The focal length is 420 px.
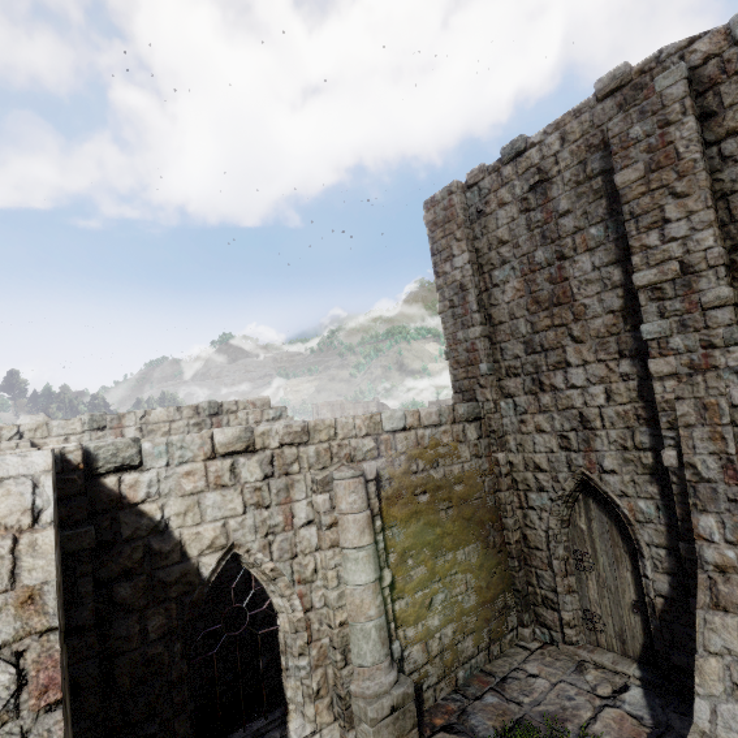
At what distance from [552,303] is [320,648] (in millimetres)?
8499

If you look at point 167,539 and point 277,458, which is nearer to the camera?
point 167,539

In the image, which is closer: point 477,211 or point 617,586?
point 617,586

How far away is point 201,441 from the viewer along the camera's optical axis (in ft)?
21.5

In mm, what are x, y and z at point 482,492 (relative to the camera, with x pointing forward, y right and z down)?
(10229, 2810, 3093)

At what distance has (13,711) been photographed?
2.92m

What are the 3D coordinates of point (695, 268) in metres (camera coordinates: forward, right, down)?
(7.12, 5.58, -1.70)

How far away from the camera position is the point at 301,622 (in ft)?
22.9

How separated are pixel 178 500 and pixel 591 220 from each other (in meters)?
9.49

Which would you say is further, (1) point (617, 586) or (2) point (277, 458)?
(1) point (617, 586)

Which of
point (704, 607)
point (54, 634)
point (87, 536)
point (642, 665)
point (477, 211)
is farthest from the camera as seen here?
point (477, 211)

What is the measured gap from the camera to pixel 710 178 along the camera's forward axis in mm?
7178

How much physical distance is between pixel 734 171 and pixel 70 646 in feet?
39.3

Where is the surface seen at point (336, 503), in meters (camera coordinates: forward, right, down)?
(7.47, -0.59, 2.44)

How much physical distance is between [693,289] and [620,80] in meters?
4.50

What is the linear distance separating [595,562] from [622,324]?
536 centimetres

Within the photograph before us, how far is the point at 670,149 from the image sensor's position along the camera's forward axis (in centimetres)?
738

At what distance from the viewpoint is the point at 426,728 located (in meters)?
7.64

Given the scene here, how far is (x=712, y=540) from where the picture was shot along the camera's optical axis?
674 centimetres

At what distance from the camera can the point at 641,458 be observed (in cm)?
821

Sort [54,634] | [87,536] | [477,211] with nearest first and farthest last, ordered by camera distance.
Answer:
[54,634] < [87,536] < [477,211]

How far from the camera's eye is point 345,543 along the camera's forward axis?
24.0ft

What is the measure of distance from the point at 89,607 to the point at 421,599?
5952 millimetres
